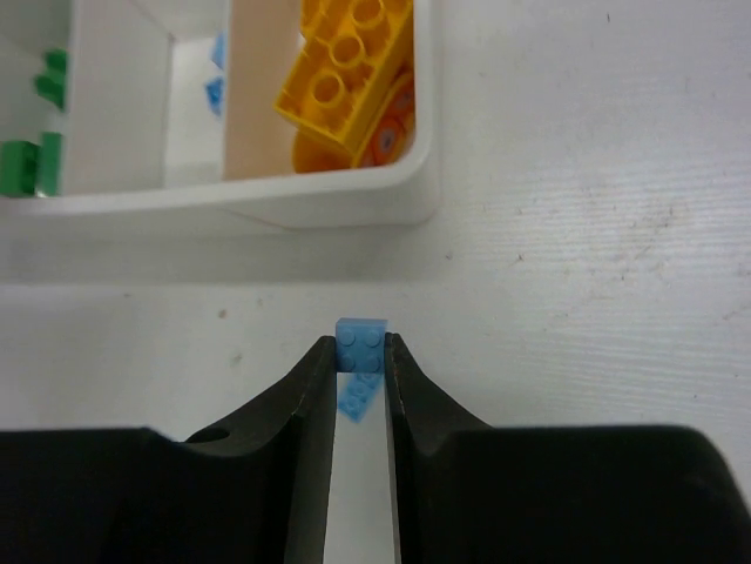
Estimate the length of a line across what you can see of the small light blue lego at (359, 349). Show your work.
Physical size ≈ 1.6 cm
Endpoints: (359, 371), (361, 318)
Size in pixels = sqrt((361 - 359)^2 + (371 - 318)^2) = 53 px
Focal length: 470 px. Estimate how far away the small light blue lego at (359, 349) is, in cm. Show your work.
Distance = focal length * physical size / size in pixels = 470 * 1.6 / 53 = 14.2 cm
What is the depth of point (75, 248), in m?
0.295
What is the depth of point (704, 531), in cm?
2.9
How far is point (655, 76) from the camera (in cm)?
20.2
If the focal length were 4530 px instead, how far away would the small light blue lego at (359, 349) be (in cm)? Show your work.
Distance = focal length * physical size / size in pixels = 4530 * 1.6 / 53 = 136.8 cm
